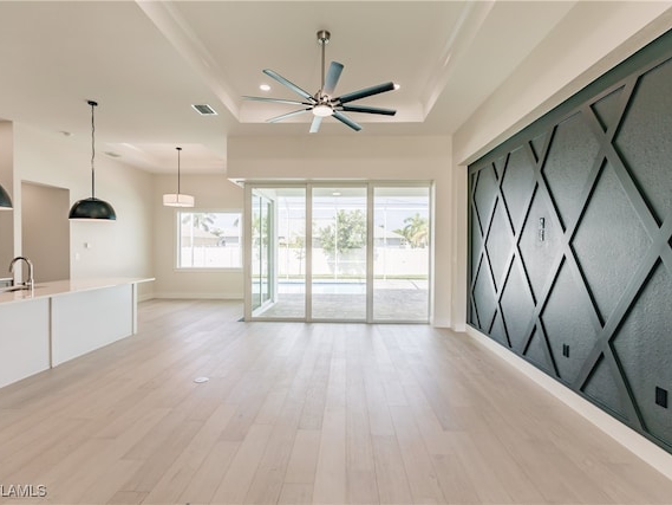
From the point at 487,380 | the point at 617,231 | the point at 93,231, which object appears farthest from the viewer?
the point at 93,231

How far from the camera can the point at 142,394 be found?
3099mm

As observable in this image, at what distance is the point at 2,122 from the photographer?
5.13 meters

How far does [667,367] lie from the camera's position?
1995mm

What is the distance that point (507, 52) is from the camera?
3.11m

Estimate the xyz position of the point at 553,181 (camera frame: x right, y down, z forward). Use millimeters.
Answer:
(2039, -664, 3088)

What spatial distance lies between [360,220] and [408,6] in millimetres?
3433

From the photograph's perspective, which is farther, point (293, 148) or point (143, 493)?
point (293, 148)

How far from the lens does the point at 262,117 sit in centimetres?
499

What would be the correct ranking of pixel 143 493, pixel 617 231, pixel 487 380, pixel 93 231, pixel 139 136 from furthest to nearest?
1. pixel 93 231
2. pixel 139 136
3. pixel 487 380
4. pixel 617 231
5. pixel 143 493

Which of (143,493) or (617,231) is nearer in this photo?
(143,493)

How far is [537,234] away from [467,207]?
7.02 ft

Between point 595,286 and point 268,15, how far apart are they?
355cm

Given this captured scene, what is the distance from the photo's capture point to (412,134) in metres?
5.44

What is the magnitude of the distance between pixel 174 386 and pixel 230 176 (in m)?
3.55

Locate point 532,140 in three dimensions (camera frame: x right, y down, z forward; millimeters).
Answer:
(2062, -1179, 3467)

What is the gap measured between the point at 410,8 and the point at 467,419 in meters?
3.48

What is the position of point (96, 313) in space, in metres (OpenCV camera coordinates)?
(-3.17, 0.81, 4.48)

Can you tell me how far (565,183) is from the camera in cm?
292

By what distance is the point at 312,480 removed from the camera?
1.97 m

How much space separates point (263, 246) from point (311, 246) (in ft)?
3.36

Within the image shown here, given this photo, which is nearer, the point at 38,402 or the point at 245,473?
the point at 245,473

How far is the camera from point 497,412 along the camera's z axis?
275cm
